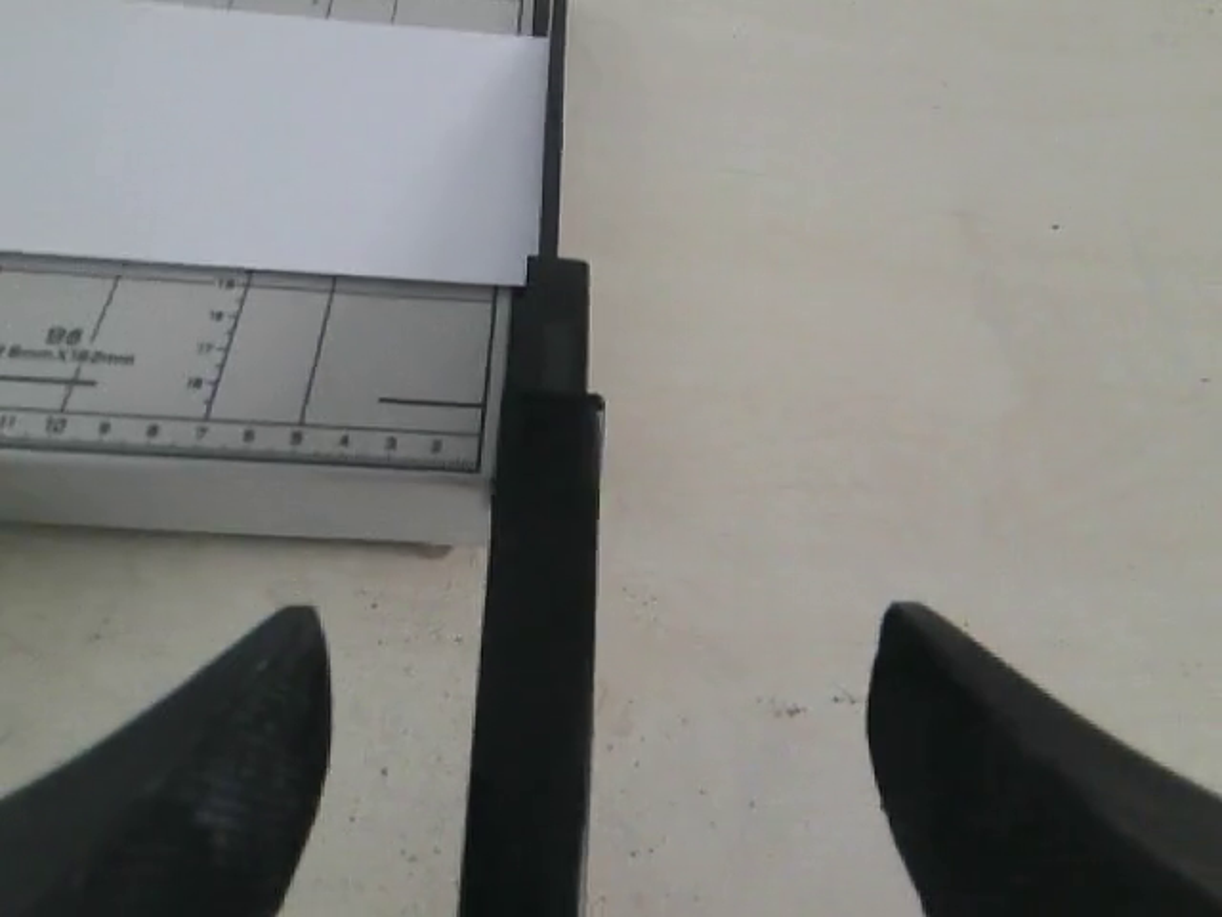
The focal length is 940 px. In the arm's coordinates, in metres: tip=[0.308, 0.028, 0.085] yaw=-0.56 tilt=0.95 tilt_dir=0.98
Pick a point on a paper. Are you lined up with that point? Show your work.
Paper: at (172, 134)
Going straight down, the gripper lands at: (592, 719)
Error right in the picture ≈ -0.113 m
Error up in the picture ≈ 0.164 m
Picture right, in the arm's axes = (cos(yaw), sin(yaw)) = (cos(-0.56), sin(-0.56)) = (0.847, -0.531)
Picture up, in the arm's axes = (-sin(yaw), cos(yaw)) = (0.531, 0.847)
Move = error right × picture right + error up × picture up = -0.113 × (0.847, -0.531) + 0.164 × (0.531, 0.847) = (-0.009, 0.199) m
Goal = tip + move = (0.308, 0.028) + (-0.009, 0.199) = (0.299, 0.227) m
Distance to move = √((-0.009)² + 0.199²) = 0.199 m
Lined up (within 0.02 m)? 0.199 ≥ 0.02, so no
